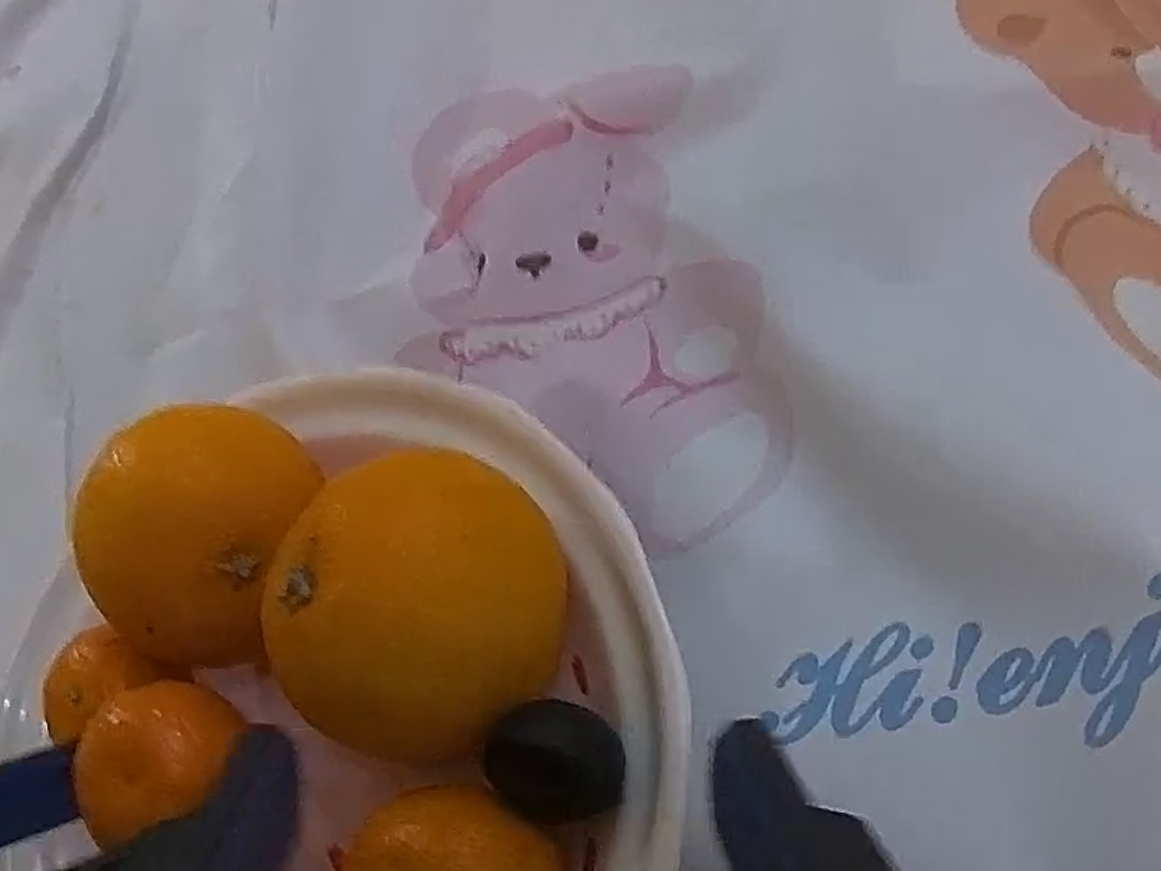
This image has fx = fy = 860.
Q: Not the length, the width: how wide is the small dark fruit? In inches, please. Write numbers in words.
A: one inch
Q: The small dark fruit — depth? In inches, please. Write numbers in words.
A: six inches
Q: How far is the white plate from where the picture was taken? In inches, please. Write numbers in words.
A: six inches
